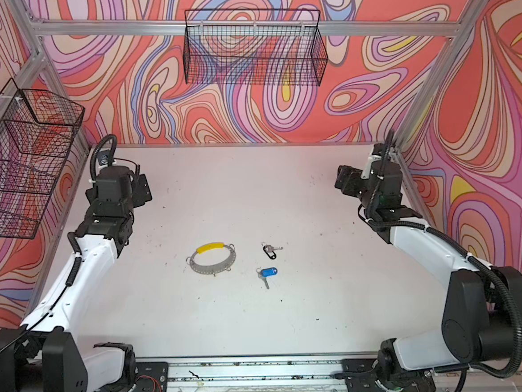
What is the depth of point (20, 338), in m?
0.418
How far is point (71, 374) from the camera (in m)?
0.410
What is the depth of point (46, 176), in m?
0.723
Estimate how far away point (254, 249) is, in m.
0.961
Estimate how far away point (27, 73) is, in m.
0.885
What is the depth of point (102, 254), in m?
0.534
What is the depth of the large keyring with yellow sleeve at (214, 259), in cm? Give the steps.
Edges: (192, 268), (236, 250)
True size ≈ 13.6 cm
Size in pixels = √((236 − 192)² + (268 − 250)²) = 48 px
Focal length ≈ 330 px
Depth = focal length × true size / size in pixels = 330 × 13.6 / 48 = 93.5 cm
